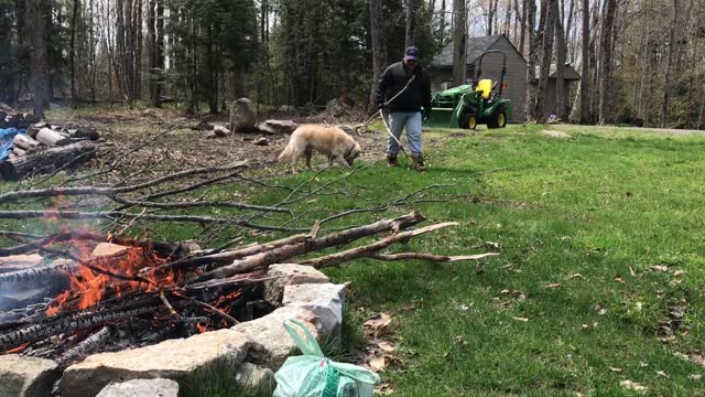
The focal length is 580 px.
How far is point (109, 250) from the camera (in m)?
4.094
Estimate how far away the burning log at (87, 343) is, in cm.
340.0
